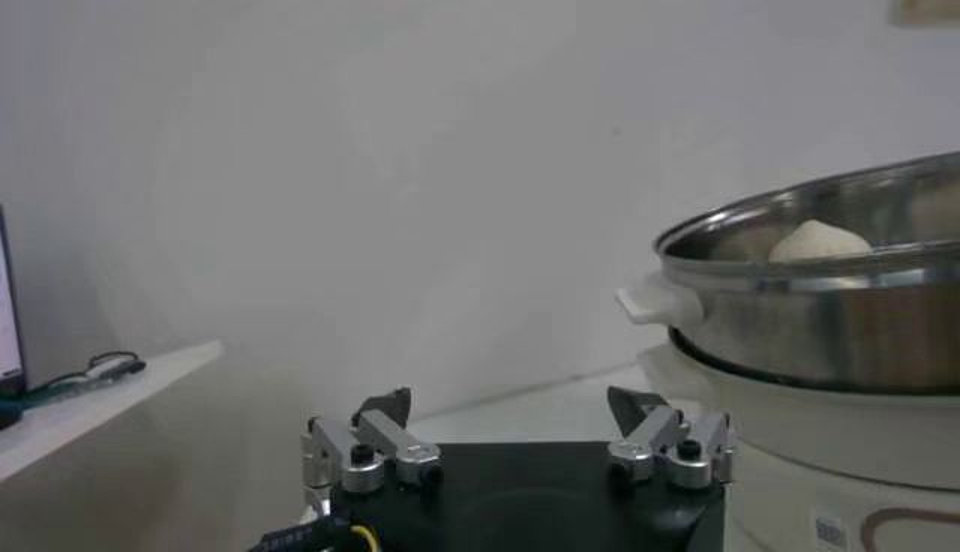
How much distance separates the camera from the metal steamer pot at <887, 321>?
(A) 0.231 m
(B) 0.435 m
(A) 0.231 m
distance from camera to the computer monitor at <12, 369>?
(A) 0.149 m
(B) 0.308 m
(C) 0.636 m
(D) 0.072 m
(C) 0.636 m
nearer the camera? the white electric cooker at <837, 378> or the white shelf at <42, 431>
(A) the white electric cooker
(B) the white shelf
(A) the white electric cooker
